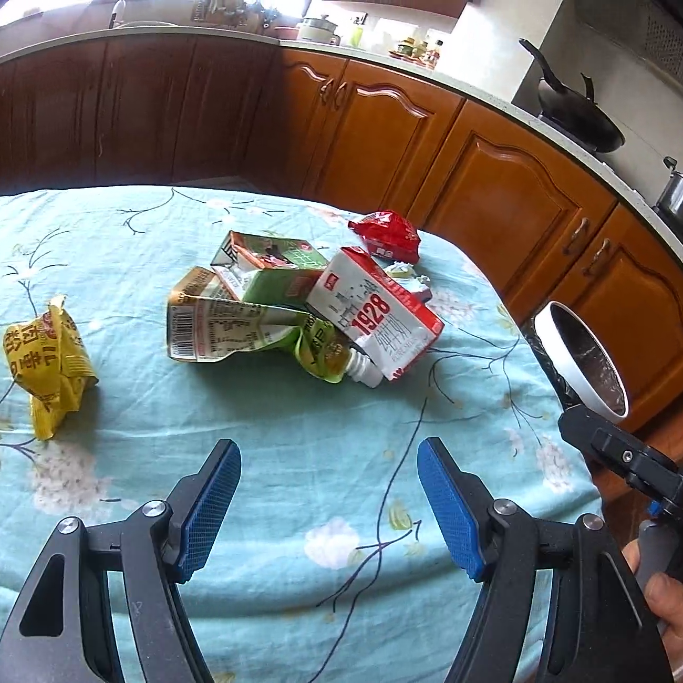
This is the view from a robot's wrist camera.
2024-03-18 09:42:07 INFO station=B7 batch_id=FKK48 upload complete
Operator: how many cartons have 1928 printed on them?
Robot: Just one
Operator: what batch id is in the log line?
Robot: Batch FKK48
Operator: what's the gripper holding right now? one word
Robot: Nothing
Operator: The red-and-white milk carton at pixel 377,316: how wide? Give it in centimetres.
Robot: 5.2 cm
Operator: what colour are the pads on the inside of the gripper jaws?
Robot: The pads are blue.
